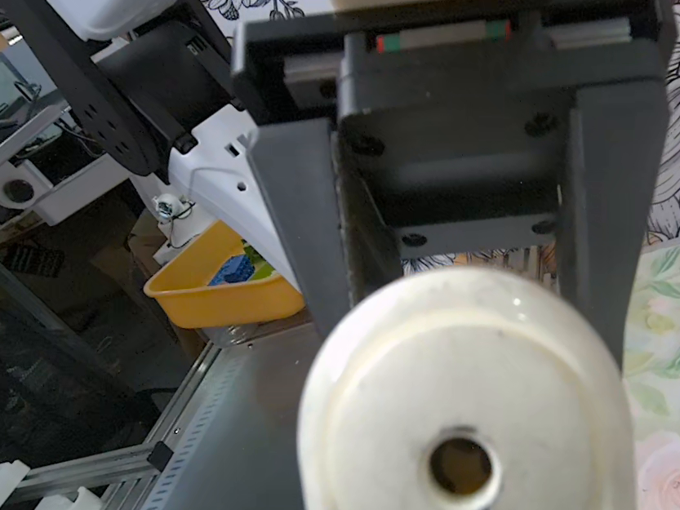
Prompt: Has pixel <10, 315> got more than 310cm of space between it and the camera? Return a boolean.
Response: false

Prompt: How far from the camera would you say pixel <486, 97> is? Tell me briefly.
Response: 11.9cm from the camera.

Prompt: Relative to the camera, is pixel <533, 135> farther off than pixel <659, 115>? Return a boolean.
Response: true

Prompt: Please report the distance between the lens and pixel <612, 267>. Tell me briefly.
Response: The camera is 11.1cm from pixel <612, 267>.

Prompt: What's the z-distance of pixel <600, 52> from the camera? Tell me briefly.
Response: Close to 11.3cm.

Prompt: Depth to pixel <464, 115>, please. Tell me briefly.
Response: Approximately 12.4cm.

